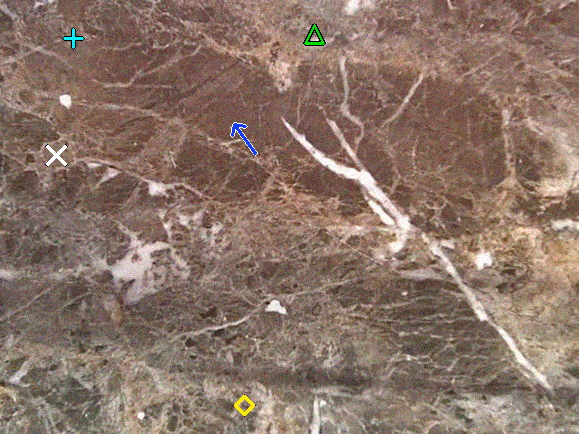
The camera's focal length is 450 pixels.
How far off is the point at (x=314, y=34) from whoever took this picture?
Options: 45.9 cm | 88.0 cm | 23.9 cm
23.9 cm
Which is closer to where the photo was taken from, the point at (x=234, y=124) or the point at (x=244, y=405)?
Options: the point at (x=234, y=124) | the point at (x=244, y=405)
the point at (x=244, y=405)
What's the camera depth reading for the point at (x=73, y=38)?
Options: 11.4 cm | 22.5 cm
22.5 cm
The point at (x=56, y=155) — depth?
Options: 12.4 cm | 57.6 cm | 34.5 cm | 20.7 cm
20.7 cm
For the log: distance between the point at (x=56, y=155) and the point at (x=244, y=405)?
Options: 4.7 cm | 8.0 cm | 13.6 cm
13.6 cm
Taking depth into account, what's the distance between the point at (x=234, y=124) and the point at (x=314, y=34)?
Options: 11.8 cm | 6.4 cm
6.4 cm
